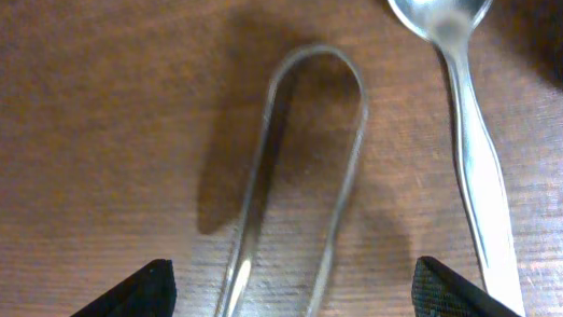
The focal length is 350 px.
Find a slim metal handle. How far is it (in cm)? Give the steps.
Location: (480, 177)
Edges: (460, 186), (502, 178)
Span in the image = √((502 − 460)² + (186 − 178)²) = 43 px
Physical span ≈ 1.1 cm
Distance = focal length × physical span ÷ span in the image = 350 × 1.1 ÷ 43 = 9.0 cm
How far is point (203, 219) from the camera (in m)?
0.113
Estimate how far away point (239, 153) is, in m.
0.105
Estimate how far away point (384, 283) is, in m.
0.108
